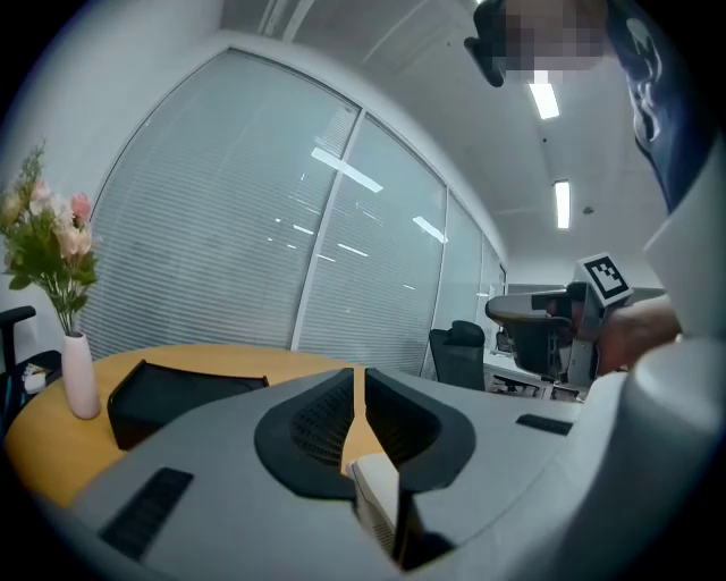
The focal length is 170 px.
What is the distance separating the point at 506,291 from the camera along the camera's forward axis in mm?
3355

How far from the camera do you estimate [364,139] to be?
36.99 inches

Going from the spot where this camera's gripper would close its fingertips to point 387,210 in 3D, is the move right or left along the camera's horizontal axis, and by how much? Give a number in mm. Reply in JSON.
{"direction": "right", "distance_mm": 157}

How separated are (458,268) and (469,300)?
1.581 ft

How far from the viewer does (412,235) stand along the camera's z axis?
120.8cm

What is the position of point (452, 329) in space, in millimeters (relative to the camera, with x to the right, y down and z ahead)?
(610, 280, 1070)

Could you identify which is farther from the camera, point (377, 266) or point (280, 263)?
point (377, 266)

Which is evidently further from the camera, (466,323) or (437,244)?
(437,244)

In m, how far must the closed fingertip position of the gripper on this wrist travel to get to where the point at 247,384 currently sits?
0.295

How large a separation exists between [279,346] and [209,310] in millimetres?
340

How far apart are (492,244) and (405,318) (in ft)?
8.189

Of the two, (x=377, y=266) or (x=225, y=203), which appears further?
(x=377, y=266)

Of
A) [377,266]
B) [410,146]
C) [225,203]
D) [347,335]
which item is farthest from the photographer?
[410,146]

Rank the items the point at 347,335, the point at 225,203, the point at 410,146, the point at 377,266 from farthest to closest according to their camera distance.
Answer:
the point at 410,146
the point at 377,266
the point at 347,335
the point at 225,203

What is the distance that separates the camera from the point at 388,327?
110.6 cm

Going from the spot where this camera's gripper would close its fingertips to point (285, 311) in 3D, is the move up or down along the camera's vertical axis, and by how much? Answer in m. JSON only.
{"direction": "down", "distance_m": 0.051}

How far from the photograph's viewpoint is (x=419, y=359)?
1333mm

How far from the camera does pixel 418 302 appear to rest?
127.2 cm

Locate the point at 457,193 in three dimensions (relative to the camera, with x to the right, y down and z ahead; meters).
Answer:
(1.088, -1.087, 1.659)

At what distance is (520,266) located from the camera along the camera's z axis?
10.307ft

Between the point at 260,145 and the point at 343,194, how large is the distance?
0.495 meters

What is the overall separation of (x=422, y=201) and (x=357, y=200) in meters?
0.666

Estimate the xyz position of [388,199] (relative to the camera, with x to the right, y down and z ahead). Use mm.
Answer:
(176, -601, 1065)

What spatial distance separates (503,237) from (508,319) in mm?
4178

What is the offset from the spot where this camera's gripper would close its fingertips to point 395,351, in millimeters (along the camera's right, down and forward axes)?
(226, 391, 1049)

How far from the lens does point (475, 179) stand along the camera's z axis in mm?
2100

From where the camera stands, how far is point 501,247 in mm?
2910
